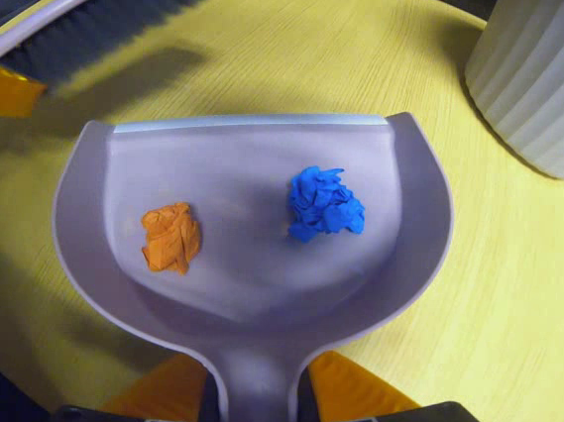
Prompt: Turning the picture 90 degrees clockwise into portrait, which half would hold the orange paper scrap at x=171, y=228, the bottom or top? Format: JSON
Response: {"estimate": "top"}

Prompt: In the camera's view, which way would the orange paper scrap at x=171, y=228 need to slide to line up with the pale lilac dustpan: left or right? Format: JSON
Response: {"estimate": "right"}

